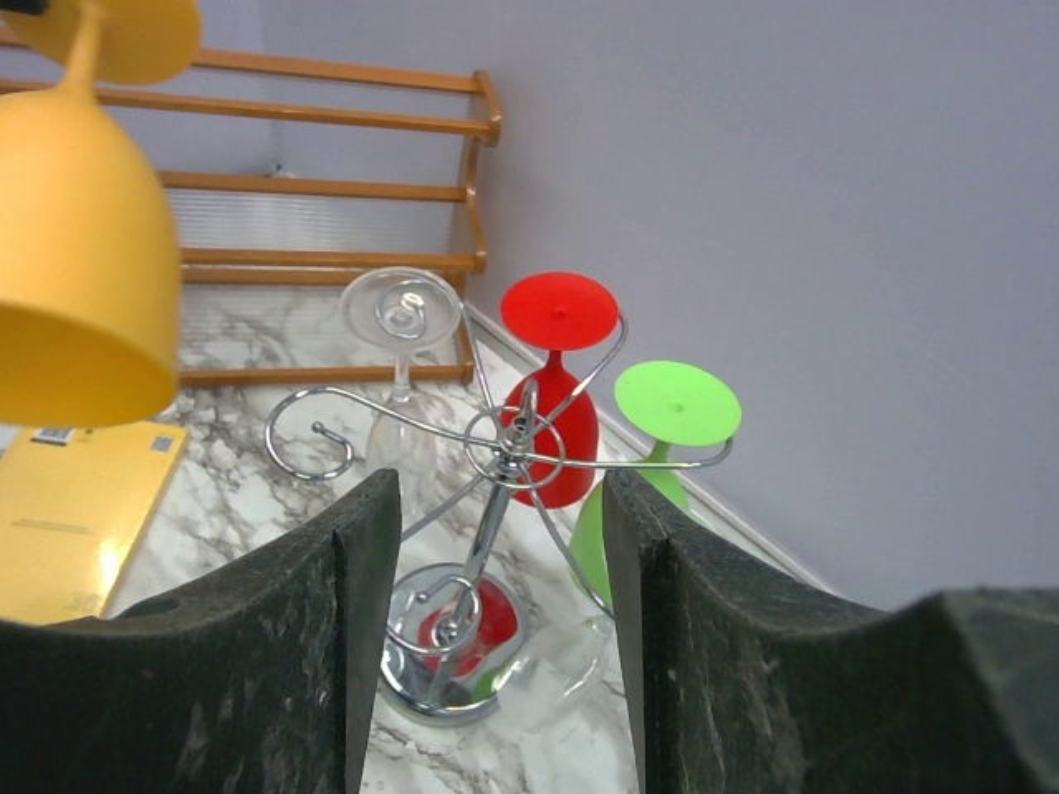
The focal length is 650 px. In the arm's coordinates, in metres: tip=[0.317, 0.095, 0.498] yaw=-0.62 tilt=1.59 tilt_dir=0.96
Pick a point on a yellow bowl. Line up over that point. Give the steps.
Yellow bowl: at (75, 267)
Going straight down, the gripper lands: below the image
Offset right in the image ≈ -0.115 m
Offset up in the image ≈ 0.057 m
Image right, in the arm's axes = (cos(yaw), sin(yaw)) = (cos(-0.62), sin(-0.62)) = (0.814, -0.581)
Image up, in the arm's axes = (-sin(yaw), cos(yaw)) = (0.581, 0.814)
Move = offset right × image right + offset up × image up = -0.115 × (0.814, -0.581) + 0.057 × (0.581, 0.814) = (-0.060, 0.113) m
Target = tip + move = (0.317, 0.095) + (-0.060, 0.113) = (0.257, 0.208) m
Distance to move = √((-0.060)² + 0.113²) = 0.128 m
Lined up to begin with (within 0.02 m)? 0.128 ≥ 0.02, so no
